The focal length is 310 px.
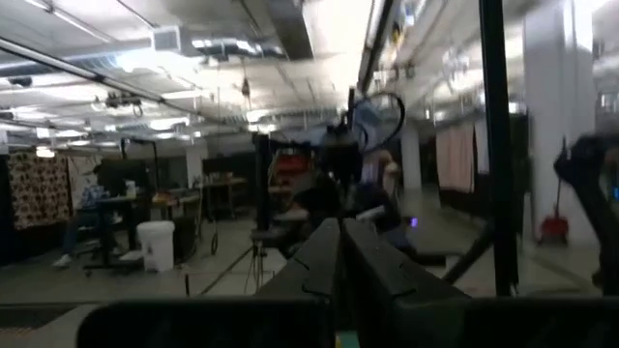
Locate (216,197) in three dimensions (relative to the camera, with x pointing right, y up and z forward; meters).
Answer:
(-1.577, -0.341, 5.142)

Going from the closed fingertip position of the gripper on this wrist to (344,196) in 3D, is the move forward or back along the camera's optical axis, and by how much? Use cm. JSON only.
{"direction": "forward", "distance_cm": 36.0}

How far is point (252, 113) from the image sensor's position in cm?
521.3

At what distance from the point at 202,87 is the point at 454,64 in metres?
3.808

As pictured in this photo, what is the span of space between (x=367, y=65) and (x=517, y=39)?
6.240 ft

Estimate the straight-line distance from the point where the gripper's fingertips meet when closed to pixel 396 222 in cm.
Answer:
32.7

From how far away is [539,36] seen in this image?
364.3cm

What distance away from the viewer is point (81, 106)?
475.8cm

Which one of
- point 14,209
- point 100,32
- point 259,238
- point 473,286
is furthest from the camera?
point 14,209

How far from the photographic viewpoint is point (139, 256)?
3.866 metres

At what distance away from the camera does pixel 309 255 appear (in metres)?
0.076

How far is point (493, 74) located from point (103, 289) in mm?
3998

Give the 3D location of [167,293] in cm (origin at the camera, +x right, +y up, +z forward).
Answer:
(-145.7, -117.5, 313.9)

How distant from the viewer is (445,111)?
5.120m

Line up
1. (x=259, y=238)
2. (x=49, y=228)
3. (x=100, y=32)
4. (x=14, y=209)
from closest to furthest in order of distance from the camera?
(x=259, y=238) < (x=100, y=32) < (x=14, y=209) < (x=49, y=228)

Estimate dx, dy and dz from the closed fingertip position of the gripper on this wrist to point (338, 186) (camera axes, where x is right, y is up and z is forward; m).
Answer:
(0.027, 0.006, 0.344)

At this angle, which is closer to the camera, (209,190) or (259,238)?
(259,238)

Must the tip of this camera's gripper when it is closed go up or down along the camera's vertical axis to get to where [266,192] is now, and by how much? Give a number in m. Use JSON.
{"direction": "down", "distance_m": 0.046}

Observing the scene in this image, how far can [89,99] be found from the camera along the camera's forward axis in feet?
15.640

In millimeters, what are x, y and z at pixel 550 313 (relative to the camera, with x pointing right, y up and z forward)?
(27, -16, 35)

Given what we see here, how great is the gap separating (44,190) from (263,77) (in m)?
3.535

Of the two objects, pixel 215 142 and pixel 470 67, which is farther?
pixel 215 142

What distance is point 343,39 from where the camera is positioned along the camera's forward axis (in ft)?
12.851

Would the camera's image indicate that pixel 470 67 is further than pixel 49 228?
No

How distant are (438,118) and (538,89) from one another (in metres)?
1.573

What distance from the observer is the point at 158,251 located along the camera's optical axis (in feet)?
12.274

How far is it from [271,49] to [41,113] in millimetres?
3656
